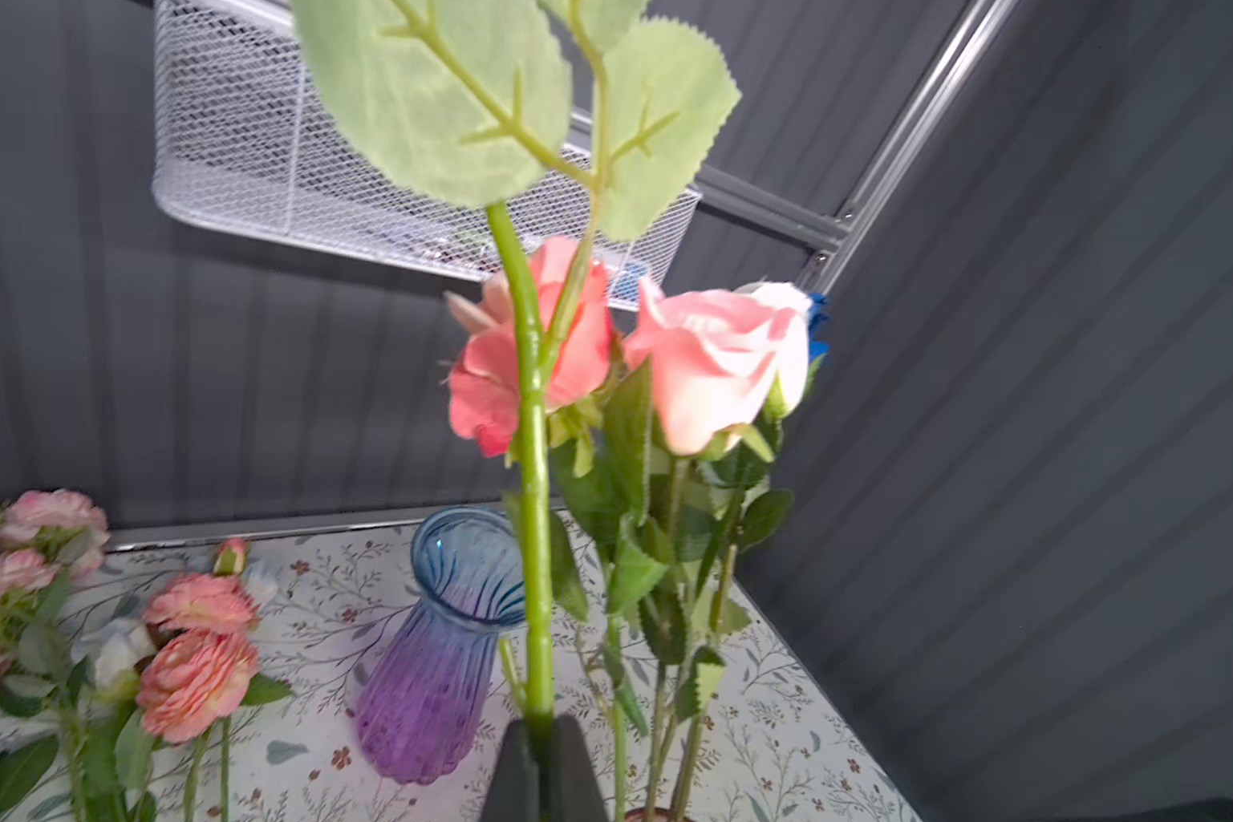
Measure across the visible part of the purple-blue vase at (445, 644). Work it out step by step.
Real size ≈ 22.4 cm
Edges: (399, 782), (491, 511)
Size in pixels = √((491 − 399)² + (782 − 511)²) = 286 px
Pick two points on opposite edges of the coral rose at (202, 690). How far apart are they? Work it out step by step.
Real size ≈ 6.5 cm
Edges: (165, 647), (223, 715)
Size in pixels = √((223 − 165)² + (715 − 647)²) = 89 px
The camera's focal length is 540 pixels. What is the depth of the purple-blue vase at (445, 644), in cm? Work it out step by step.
Depth = focal length × real size / size in pixels = 540 × 22.4 / 286 = 42.3 cm
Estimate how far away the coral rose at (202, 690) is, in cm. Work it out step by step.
Depth = focal length × real size / size in pixels = 540 × 6.5 / 89 = 39.4 cm
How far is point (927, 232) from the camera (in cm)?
67.1
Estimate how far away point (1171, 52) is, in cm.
50.5
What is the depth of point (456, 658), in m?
0.38
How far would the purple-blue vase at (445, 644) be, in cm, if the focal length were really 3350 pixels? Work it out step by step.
Depth = focal length × real size / size in pixels = 3350 × 22.4 / 286 = 262.4 cm
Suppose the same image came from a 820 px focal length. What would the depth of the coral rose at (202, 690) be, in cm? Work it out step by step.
Depth = focal length × real size / size in pixels = 820 × 6.5 / 89 = 59.9 cm
